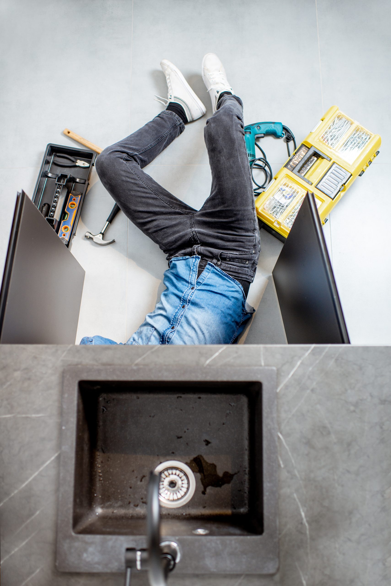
<question>How far should the jaws open to grab the white sneaker seen at (x=181, y=92)? Give it in meters. Just the number.</question>
<answer>0.12</answer>
<question>I need to know which is larger in reality, the yellow tool case or the white sneaker seen at (x=181, y=92).</question>
<answer>yellow tool case</answer>
<question>How far is the white sneaker seen at (x=181, y=92) from where the picture was taken? Give it in meters. Just the number.</question>
<answer>1.63</answer>
<question>What's the actual width across the yellow tool case? Give it in meters. Just the number.</question>
<answer>0.23</answer>
<question>Measure the width of the sink drain strainer from the image. Give it in meters. Just the number.</question>
<answer>0.12</answer>
<question>Grasp planning: width of the black toolbox? Give it in meters. Just the number.</question>
<answer>0.19</answer>
<question>Depth to the black toolbox, please. Give it in meters. Just the number.</question>
<answer>1.60</answer>
